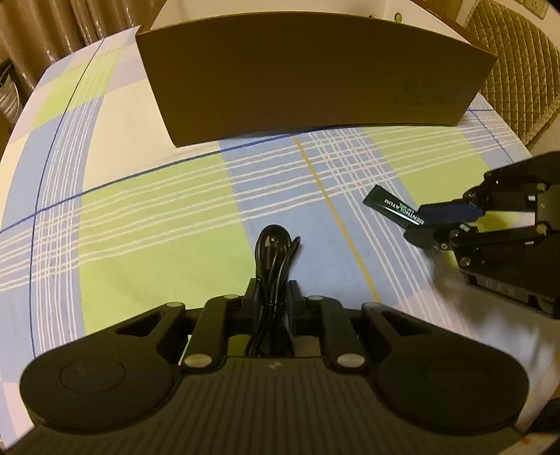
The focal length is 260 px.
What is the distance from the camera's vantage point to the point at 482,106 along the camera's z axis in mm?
299

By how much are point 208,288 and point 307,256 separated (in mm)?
73

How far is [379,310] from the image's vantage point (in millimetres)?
88

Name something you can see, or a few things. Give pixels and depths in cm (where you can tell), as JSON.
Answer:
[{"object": "tube", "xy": [392, 207], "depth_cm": 19.3}, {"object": "coiled black cable", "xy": [274, 252]}, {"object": "brown cardboard box", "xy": [308, 70], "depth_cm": 17.7}]

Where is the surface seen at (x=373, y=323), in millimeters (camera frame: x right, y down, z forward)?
(33, 34, 80)

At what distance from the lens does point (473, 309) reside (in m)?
0.162

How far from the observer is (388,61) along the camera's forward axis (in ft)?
0.567

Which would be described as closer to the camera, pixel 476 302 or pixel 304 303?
pixel 304 303

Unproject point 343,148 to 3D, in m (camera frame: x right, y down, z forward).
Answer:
(0.063, -0.070, 0.233)

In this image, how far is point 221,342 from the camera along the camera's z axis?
70mm

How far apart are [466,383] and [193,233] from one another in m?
0.187

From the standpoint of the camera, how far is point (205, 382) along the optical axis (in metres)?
0.052

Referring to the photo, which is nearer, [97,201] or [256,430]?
[256,430]

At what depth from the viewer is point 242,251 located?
18.5 cm

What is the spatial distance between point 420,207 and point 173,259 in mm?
191

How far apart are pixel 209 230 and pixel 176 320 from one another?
4.44 inches

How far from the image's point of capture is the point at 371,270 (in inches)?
7.06

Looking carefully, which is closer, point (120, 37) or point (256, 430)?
point (256, 430)
